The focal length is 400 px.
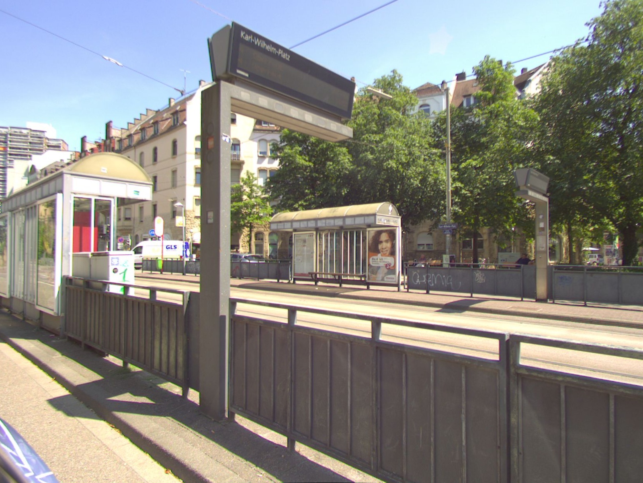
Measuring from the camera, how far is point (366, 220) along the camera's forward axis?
498 inches

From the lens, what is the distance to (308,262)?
16205mm

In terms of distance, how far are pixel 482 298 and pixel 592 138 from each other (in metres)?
12.3

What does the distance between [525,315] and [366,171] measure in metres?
18.7

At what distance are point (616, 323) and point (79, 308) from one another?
9400 millimetres

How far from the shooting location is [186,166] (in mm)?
44297

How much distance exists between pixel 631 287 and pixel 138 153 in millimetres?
54895

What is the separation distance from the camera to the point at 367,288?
14.8 meters

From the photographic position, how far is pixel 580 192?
16.7 meters

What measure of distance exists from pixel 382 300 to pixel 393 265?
2.20m

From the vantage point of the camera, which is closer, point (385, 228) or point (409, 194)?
point (385, 228)

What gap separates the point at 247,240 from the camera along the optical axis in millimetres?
45576

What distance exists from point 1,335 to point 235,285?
32.8 feet

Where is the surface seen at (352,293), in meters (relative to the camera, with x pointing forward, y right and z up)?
(12.80, 1.00, -1.61)

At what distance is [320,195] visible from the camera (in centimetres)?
3031

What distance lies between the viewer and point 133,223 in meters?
53.4

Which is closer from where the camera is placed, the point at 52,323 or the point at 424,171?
the point at 52,323

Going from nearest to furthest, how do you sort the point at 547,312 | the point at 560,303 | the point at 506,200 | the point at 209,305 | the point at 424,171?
the point at 547,312, the point at 560,303, the point at 209,305, the point at 424,171, the point at 506,200

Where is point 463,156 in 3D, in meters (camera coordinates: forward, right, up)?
(25.08, 8.96, 5.19)

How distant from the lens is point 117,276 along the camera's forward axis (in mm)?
5220

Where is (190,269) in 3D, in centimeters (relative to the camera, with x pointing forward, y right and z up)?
(2288, -741, -156)

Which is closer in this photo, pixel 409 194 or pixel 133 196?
pixel 133 196

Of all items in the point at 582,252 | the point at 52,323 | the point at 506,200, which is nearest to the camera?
the point at 52,323
